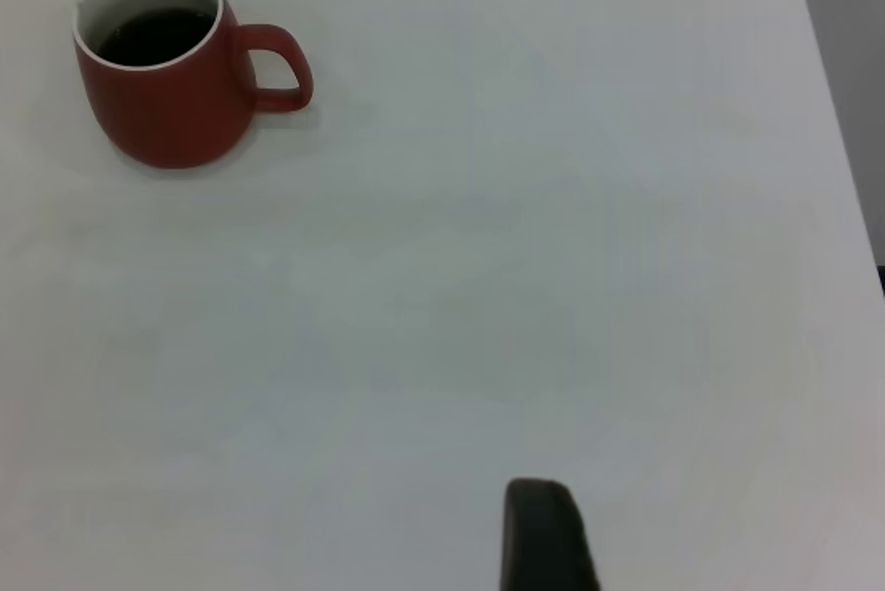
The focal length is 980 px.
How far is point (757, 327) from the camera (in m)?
0.54
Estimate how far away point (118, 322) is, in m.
0.54
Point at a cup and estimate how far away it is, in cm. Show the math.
Location: (169, 86)
Edges: (92, 108), (237, 21)
Size in the image = sqrt((237 - 92)^2 + (108 - 21)^2) = 169 px
True size ≈ 9.5 cm
Depth = focal length * true size / size in the image = 980 * 9.5 / 169 = 55.1 cm
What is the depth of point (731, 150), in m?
0.59
